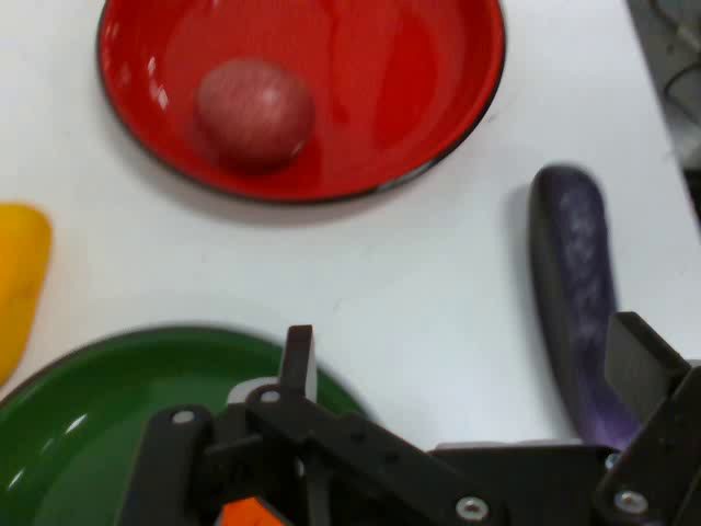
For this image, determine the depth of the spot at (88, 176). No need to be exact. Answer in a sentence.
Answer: The camera is separated from the spot at (88, 176) by 398 mm.
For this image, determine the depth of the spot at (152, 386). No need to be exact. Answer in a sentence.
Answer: The camera is separated from the spot at (152, 386) by 334 mm.
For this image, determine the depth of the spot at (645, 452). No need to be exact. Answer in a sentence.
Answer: The camera is separated from the spot at (645, 452) by 105 mm.
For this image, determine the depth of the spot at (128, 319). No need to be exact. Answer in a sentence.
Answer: The camera is separated from the spot at (128, 319) by 357 mm.
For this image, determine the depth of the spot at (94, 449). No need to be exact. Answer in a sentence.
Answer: The camera is separated from the spot at (94, 449) by 331 mm.
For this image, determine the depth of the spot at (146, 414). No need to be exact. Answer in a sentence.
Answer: The camera is separated from the spot at (146, 414) by 333 mm.
